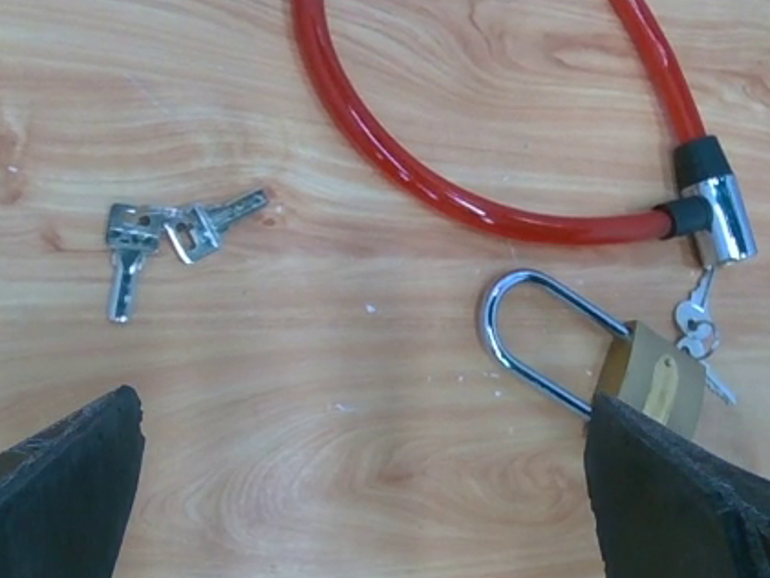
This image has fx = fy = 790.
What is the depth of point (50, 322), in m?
0.26
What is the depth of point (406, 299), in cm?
31.4
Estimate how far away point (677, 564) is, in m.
0.10
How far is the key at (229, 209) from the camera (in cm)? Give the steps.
Real span: about 3.7 cm
Edge pixels: (175, 246), (260, 190)
Apparent span = sqrt((260 - 175)^2 + (246 - 190)^2) = 102 px
Distance from the camera = focal length * real span / apparent span = 790 * 3.7 / 102 = 28.7 cm
